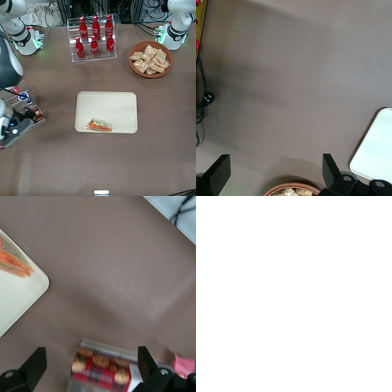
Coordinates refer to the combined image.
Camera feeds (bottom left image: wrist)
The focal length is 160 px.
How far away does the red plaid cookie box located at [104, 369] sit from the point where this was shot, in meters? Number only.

0.377

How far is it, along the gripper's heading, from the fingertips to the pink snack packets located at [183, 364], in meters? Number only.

0.247

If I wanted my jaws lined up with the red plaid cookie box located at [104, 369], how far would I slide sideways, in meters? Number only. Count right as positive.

0.011

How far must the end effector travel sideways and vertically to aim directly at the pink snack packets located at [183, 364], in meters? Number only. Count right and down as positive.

0.224, 0.169

